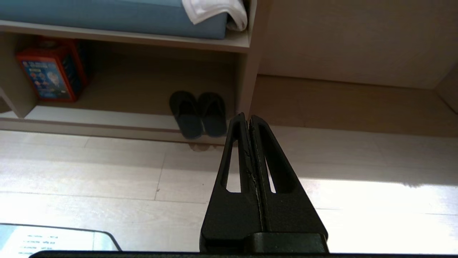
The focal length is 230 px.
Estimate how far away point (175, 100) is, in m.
0.96
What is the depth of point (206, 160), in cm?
89.7
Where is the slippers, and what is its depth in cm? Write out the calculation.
Location: (199, 114)
Endpoints: (174, 116), (225, 111)
Span in pixels = √((225 - 174)² + (116 - 111)²) = 51 px
Actual span ≈ 20.7 cm
Depth = focal length × actual span / span in pixels = 230 × 20.7 / 51 = 93.4 cm
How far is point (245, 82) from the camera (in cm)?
72.7
